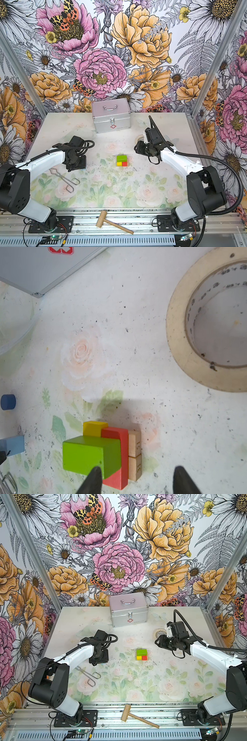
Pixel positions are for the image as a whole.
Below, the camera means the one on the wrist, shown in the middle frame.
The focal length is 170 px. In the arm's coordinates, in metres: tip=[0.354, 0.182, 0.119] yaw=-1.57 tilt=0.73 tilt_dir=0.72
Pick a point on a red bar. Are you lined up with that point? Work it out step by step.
Red bar: pixel (124, 461)
Going straight down, the gripper lands at: (186, 432)
Error right in the image: about -0.065 m
Error up in the image: about -0.032 m
Image right, in the arm's axes = (cos(yaw), sin(yaw)) = (cos(-1.57), sin(-1.57)) = (0.001, -1.000)
Image up, in the arm's axes = (-sin(yaw), cos(yaw)) = (1.000, 0.001)
Move = error right * image right + error up * image up = -0.065 * (0.001, -1.000) + (-0.032) * (1.000, 0.001) = (-0.032, 0.065) m
Target = tip + move = (0.354, 0.182) + (-0.032, 0.065) = (0.322, 0.247) m
Length of the move = sqrt((-0.032)^2 + 0.065^2) = 0.072 m
Lined up (within 0.02 m)? 0.072 >= 0.02, so no
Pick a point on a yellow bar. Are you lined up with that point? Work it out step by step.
Yellow bar: pixel (94, 428)
Going straight down, the gripper lands at: (186, 432)
Error right in the image: about -0.105 m
Error up in the image: about 0.000 m
Image right, in the arm's axes = (cos(yaw), sin(yaw)) = (cos(-1.57), sin(-1.57)) = (0.001, -1.000)
Image up, in the arm's axes = (-sin(yaw), cos(yaw)) = (1.000, 0.001)
Move = error right * image right + error up * image up = -0.105 * (0.001, -1.000) + 0.000 * (1.000, 0.001) = (0.000, 0.105) m
Target = tip + move = (0.354, 0.182) + (0.000, 0.105) = (0.354, 0.287) m
Length of the move = sqrt(0.000^2 + 0.105^2) = 0.105 m
Lined up (within 0.02 m)? 0.105 >= 0.02, so no
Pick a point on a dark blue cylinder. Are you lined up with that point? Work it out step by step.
Dark blue cylinder: pixel (8, 401)
Going straight down, the gripper lands at: (186, 432)
Error right in the image: about -0.352 m
Error up in the image: about 0.024 m
Image right, in the arm's axes = (cos(yaw), sin(yaw)) = (cos(-1.57), sin(-1.57)) = (0.001, -1.000)
Image up, in the arm's axes = (-sin(yaw), cos(yaw)) = (1.000, 0.001)
Move = error right * image right + error up * image up = -0.352 * (0.001, -1.000) + 0.024 * (1.000, 0.001) = (0.024, 0.352) m
Target = tip + move = (0.354, 0.182) + (0.024, 0.352) = (0.378, 0.534) m
Length of the move = sqrt(0.024^2 + 0.352^2) = 0.353 m
Lined up (within 0.02 m)? 0.353 >= 0.02, so no
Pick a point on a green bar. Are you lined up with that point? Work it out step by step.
Green bar: pixel (91, 456)
Going straight down, the gripper lands at: (186, 432)
Error right in the image: about -0.079 m
Error up in the image: about -0.017 m
Image right, in the arm's axes = (cos(yaw), sin(yaw)) = (cos(-1.57), sin(-1.57)) = (0.001, -1.000)
Image up, in the arm's axes = (-sin(yaw), cos(yaw)) = (1.000, 0.001)
Move = error right * image right + error up * image up = -0.079 * (0.001, -1.000) + (-0.017) * (1.000, 0.001) = (-0.017, 0.079) m
Target = tip + move = (0.354, 0.182) + (-0.017, 0.079) = (0.337, 0.261) m
Length of the move = sqrt((-0.017)^2 + 0.079^2) = 0.081 m
Lined up (within 0.02 m)? 0.081 >= 0.02, so no
